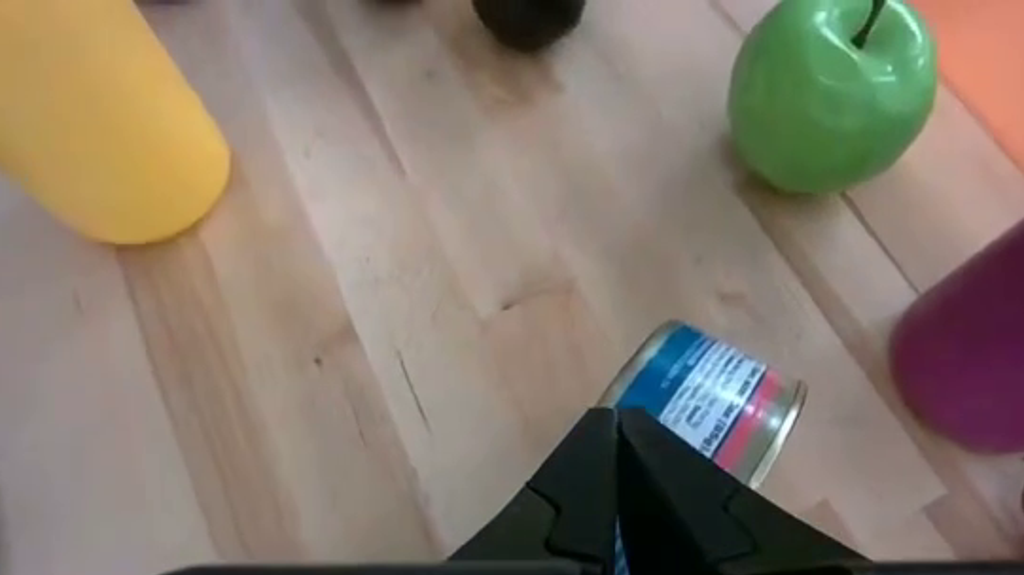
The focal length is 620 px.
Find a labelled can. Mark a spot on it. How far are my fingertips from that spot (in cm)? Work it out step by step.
Where the fingertips would meet: at (626, 440), depth ≈ 10.9 cm
Labelled can: at (706, 388), depth ≈ 16.0 cm
Ahead = object depth − fingertip depth = 16.0 − 10.9 = 5.1 cm
Right of the fingertips ≈ 2.6 cm
Down from the fingertips ≈ -0.5 cm
Total distance = √(ahead² + right² + down²) = √(5.1² + 2.6² + (-0.5)²) = 5.7 cm
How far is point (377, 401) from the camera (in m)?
0.237
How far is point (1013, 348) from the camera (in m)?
0.190
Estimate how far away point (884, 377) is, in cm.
25.1
